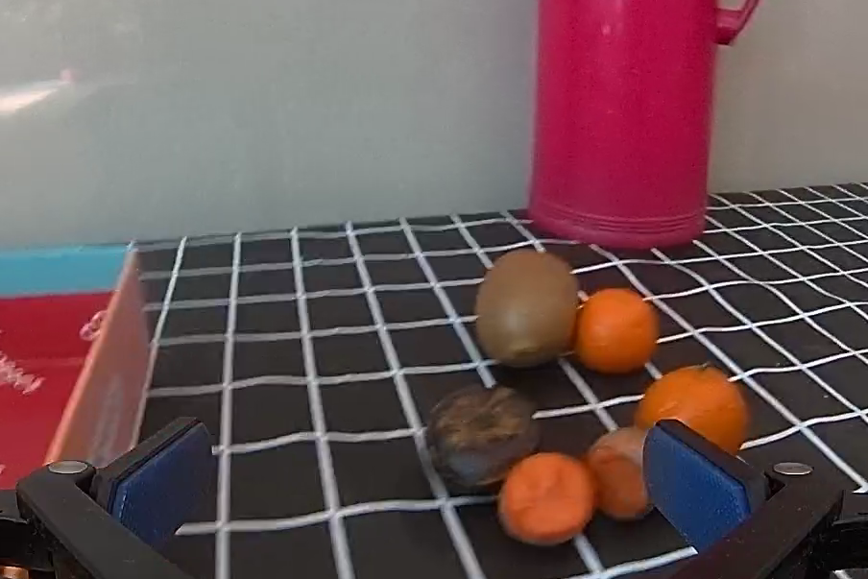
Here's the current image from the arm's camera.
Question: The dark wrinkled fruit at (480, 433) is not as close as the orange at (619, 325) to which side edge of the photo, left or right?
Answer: right

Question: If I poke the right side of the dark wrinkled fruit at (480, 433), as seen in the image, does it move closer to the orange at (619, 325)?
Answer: no

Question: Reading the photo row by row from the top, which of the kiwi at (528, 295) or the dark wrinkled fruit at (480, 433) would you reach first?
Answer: the kiwi

